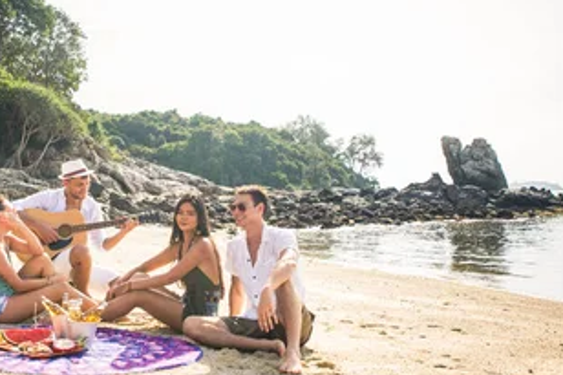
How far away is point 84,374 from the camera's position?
197 inches

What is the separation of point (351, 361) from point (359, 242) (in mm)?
19771

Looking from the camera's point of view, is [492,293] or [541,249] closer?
[492,293]

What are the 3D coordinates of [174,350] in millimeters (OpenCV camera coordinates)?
(-920, 1388, 5963)

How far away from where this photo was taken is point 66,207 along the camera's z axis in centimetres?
799

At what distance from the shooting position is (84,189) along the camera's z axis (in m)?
7.86

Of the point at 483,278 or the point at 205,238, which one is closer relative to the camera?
the point at 205,238

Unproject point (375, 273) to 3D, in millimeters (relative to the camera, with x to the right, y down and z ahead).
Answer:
(1952, 1803, 15226)

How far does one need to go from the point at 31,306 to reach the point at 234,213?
223 centimetres

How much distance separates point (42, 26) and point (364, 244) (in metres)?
31.1

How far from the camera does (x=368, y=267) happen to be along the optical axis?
56.3 feet

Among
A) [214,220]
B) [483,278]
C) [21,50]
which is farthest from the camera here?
[21,50]

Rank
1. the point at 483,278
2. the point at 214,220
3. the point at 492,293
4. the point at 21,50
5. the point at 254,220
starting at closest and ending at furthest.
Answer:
the point at 254,220 < the point at 492,293 < the point at 483,278 < the point at 214,220 < the point at 21,50

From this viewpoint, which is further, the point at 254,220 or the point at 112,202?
the point at 112,202

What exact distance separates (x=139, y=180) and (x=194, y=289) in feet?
123

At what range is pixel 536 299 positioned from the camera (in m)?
12.7

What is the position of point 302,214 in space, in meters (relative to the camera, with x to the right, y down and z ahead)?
(1.08, 1.48, 38.73)

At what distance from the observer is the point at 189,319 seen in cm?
637

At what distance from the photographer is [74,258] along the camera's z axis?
25.3 feet

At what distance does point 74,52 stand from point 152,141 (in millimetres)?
26513

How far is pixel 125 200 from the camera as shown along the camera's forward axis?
3413 cm

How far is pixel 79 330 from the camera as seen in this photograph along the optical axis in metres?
5.81

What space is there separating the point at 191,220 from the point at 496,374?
2979 millimetres
